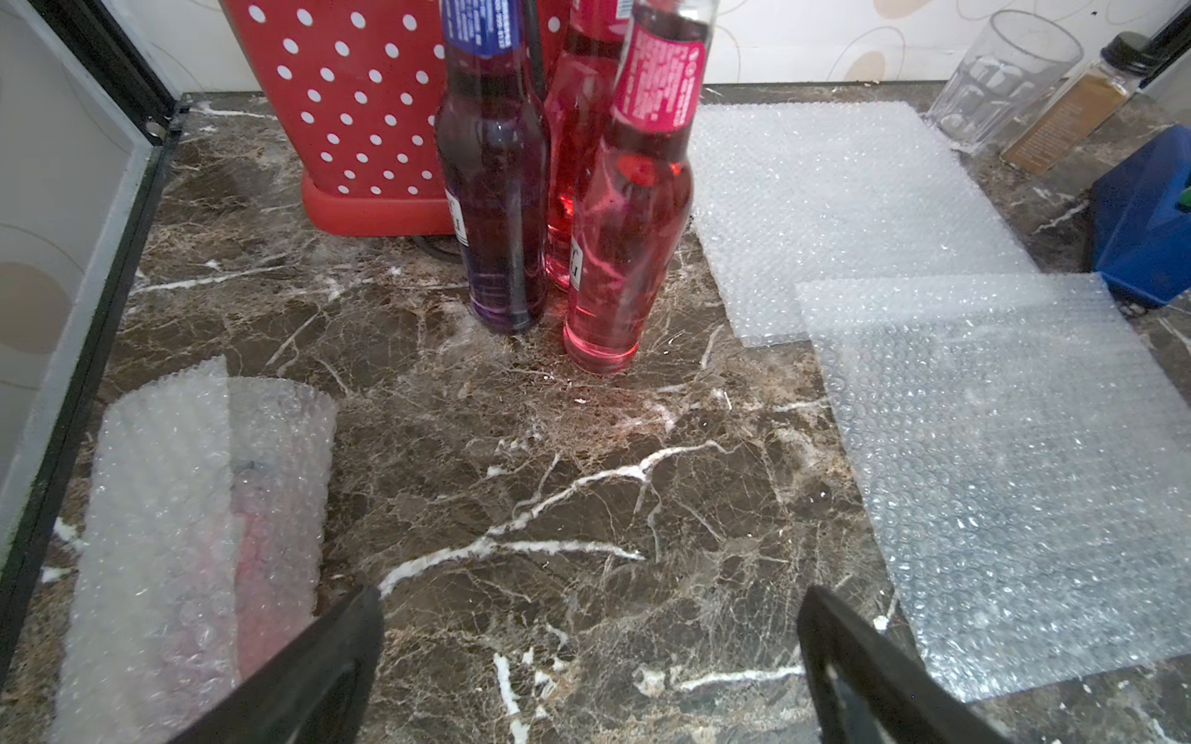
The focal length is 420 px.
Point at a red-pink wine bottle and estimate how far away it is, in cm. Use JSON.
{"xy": [589, 60], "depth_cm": 19.1}
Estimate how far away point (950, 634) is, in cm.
23.9
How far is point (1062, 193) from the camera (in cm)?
43.3
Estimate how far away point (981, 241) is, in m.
0.380
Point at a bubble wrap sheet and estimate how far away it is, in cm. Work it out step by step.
Pixel: (1015, 420)
Edges: (977, 276), (1066, 678)
Apparent span = √((1066 − 977)² + (678 − 276)²) = 412 px
True span ≈ 27.7 cm
Distance from the camera = focal length × true span / apparent span = 420 × 27.7 / 412 = 28.2 cm
